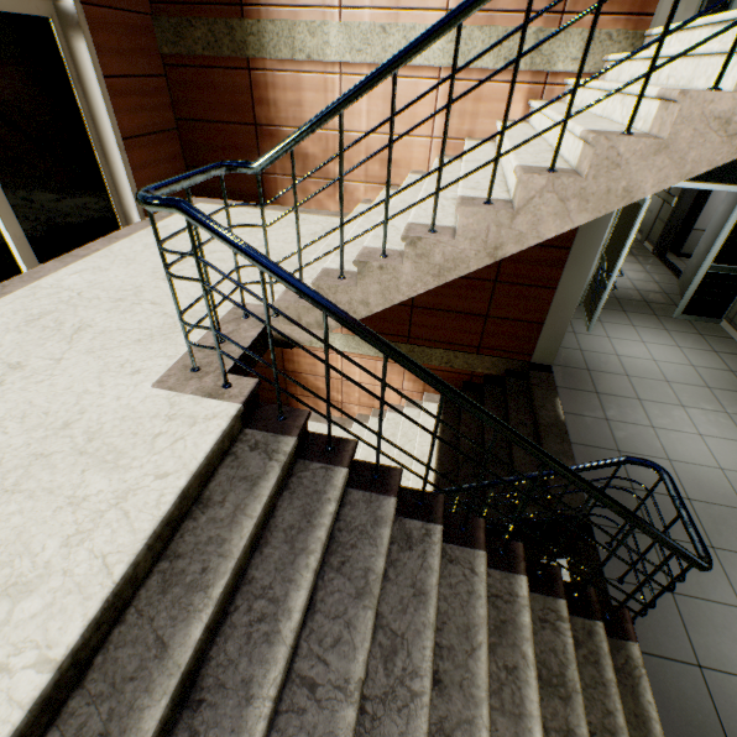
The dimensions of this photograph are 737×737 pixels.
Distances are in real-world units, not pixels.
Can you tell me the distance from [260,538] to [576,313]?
21.6ft

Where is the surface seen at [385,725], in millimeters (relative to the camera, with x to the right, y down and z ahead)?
(67, 1471, 1603)

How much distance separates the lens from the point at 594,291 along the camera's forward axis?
6.36 meters

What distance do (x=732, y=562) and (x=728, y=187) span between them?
5.09 m

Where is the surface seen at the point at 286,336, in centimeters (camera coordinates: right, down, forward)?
(-40, -15, 191)

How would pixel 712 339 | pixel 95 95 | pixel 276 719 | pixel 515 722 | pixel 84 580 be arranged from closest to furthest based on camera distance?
1. pixel 84 580
2. pixel 276 719
3. pixel 515 722
4. pixel 95 95
5. pixel 712 339

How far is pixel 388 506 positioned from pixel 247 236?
3.15 meters

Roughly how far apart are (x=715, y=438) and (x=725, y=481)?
0.68m

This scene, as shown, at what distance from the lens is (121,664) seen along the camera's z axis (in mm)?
1305

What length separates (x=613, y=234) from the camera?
19.9ft

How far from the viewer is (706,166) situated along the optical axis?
1763 mm

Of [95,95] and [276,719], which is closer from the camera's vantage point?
[276,719]

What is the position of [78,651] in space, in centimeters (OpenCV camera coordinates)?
(-90, 88, 121)

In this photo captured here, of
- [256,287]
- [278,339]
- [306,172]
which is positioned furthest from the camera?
[306,172]

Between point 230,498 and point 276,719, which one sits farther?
point 230,498

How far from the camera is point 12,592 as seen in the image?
1.31m

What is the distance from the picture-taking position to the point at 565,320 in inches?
201

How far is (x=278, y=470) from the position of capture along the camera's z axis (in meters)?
1.97

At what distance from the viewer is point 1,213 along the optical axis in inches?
123

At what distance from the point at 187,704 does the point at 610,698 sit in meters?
2.34

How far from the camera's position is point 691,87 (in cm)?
211

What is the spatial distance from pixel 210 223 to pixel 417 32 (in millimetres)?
3503

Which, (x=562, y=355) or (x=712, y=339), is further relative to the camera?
(x=712, y=339)
